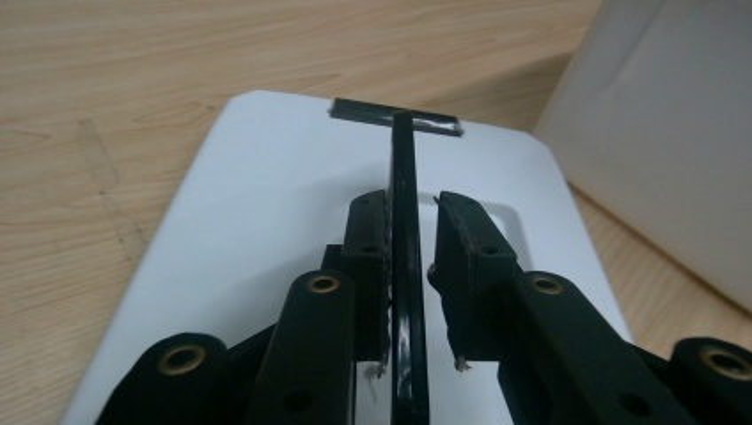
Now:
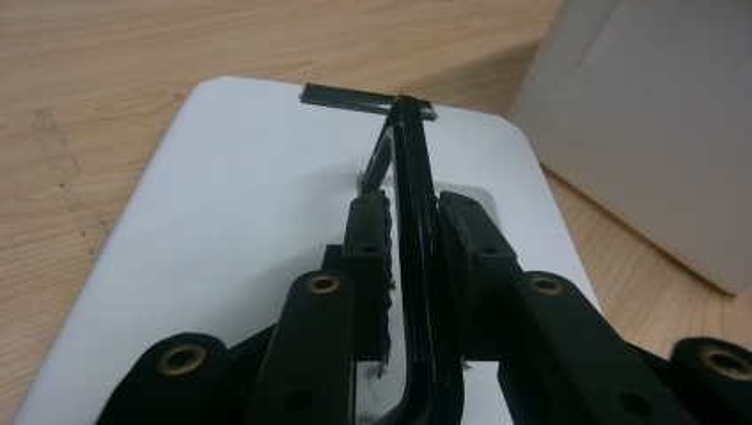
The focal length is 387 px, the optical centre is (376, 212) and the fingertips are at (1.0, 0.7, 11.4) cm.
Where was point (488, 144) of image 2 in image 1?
[514, 161]
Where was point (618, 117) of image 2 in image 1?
[648, 137]
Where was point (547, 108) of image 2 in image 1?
[575, 126]
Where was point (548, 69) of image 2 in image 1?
[579, 87]
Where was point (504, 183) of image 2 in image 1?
[531, 201]
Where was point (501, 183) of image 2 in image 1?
[527, 201]
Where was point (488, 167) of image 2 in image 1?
[515, 185]
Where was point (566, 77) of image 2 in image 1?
[597, 94]
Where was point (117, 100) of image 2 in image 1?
[154, 110]
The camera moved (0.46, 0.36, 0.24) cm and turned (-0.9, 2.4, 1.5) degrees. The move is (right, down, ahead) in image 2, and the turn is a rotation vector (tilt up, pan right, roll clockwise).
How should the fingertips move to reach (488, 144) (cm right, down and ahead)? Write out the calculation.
Match in image 1: (514, 161)
Lens distortion: small
With the camera's turn undone = (514, 161) rotated by (0.9, -2.4, -1.5) degrees = (495, 152)
Shift in y = 152 - 144 = 8 px, too small to triangulate
Depth by eye ≈ 20.0 cm
Right of the camera = (x - centre x) * depth / focal length = (488 - 376) * 20.0 / 387 = 5.8 cm
Down from the camera = (y - centre y) * depth / focal length = (144 - 212) * 20.0 / 387 = -3.5 cm
Offset = (right, down, depth) - fingertips = (5.8, -3.5, 20.0) - (1.0, 0.7, 11.4) = (4.8, -4.2, 8.6) cm
Between the fingers? no
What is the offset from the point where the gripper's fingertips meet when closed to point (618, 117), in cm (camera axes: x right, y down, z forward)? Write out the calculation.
Match in image 1: (648, 137)
Lens distortion: small
With the camera's turn undone = (648, 137) rotated by (0.9, -2.4, -1.5) degrees = (623, 126)
Shift in y = 126 - 117 = 9 px, too small to triangulate
Depth by eye ≈ 18.8 cm
Right of the camera ≈ 11.9 cm
Down from the camera ≈ -4.7 cm
Offset = (right, down, depth) - fingertips = (11.9, -4.7, 18.8) - (1.0, 0.7, 11.4) = (10.9, -5.4, 7.4) cm
Between the fingers? no
